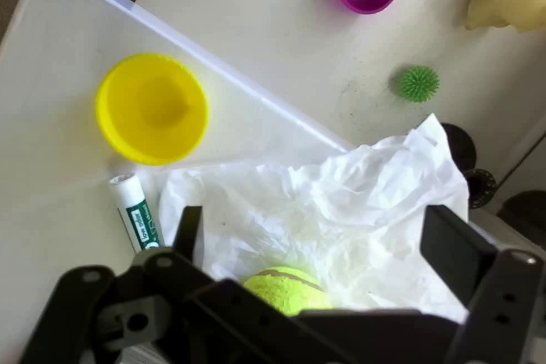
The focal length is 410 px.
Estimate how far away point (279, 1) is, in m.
0.421
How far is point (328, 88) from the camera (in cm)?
45.9
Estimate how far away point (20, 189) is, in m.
0.266
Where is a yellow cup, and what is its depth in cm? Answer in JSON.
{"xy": [151, 108], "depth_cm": 24.5}
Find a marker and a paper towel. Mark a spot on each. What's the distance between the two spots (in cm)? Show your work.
Marker: pixel (136, 214), depth ≈ 25.5 cm
Paper towel: pixel (352, 191), depth ≈ 26.4 cm
Gap in the image plane ≈ 13.8 cm
Depth gap = 26.4 - 25.5 = 0.9 cm
Total distance = sqrt(gap in the image plane^2 + depth gap^2) = sqrt(13.8^2 + 0.9^2) = 13.8 cm
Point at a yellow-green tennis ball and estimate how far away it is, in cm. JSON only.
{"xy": [288, 291], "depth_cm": 24.6}
